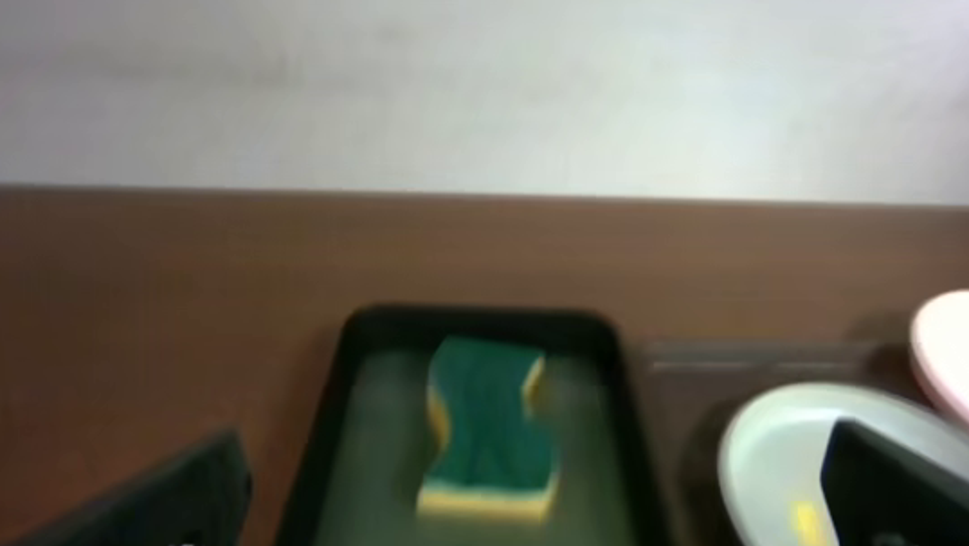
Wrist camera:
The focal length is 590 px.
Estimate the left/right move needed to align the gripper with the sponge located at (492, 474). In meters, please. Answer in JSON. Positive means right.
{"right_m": -0.024}
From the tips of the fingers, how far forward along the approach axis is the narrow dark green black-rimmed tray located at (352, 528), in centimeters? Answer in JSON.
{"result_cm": 13.6}
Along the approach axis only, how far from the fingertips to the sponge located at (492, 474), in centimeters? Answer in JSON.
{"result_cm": 15.3}
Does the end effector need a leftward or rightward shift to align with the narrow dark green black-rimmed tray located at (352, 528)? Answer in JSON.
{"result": "left"}
